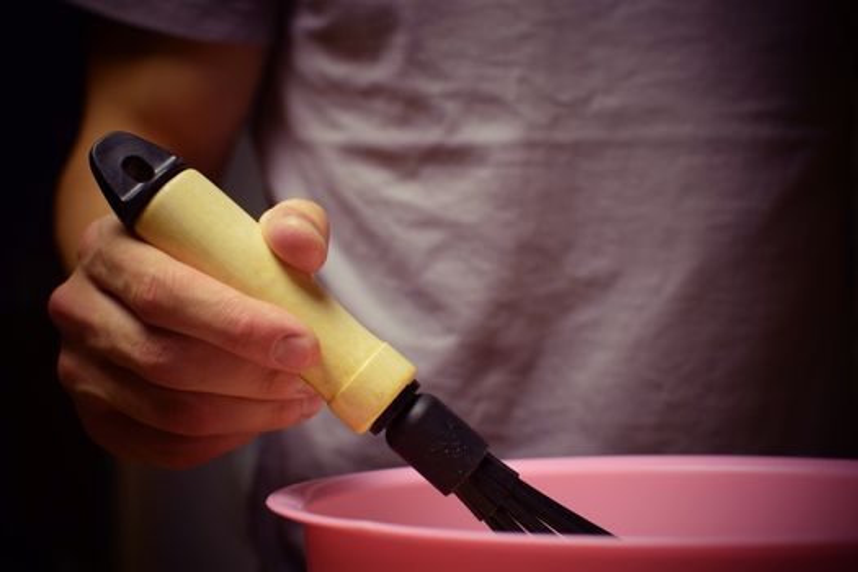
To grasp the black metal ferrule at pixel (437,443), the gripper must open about 2 cm.
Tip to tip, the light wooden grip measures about 10 cm.
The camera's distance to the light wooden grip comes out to 44 cm.
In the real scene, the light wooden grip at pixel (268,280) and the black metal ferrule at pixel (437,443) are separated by 7 cm, point to point.
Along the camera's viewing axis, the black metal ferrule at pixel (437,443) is 43 cm out.
